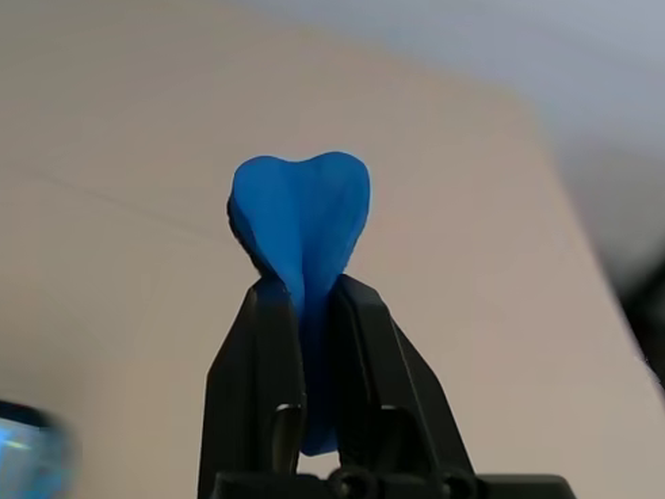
Input: What's the difference between how far the eraser at (299, 213) is and how far the spot at pixel (278, 430) is from the camera?
(a) 1.9 in
(b) 4.9 in
(c) 7.8 in
(d) 3.0 in
Output: a
Input: What's the difference between how far the spot at pixel (310, 202) is and how far the spot at pixel (305, 494) is from the camera?
(a) 2.7 in
(b) 1.6 in
Output: a
Input: What's the difference between how far the spot at pixel (312, 336) is and how far the spot at pixel (427, 380) is from the camera?
(a) 0.9 in
(b) 0.4 in
Output: a
Input: Camera distance of the spot at pixel (256, 232)?
(a) 2.8 in
(b) 4.8 in
Output: b
Input: How far does the camera sit from the spot at pixel (397, 345)?
(a) 4.1 in
(b) 2.0 in
Output: a
